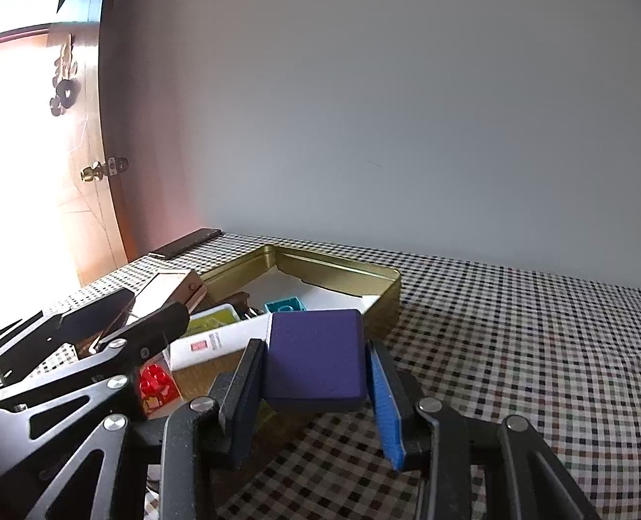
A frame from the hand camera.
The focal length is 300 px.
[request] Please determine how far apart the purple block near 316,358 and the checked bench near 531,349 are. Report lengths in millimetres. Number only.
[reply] 248
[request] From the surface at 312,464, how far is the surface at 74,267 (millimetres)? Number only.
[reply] 1578
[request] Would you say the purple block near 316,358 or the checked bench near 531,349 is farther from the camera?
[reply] checked bench
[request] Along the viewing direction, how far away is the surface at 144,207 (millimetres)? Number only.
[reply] 842
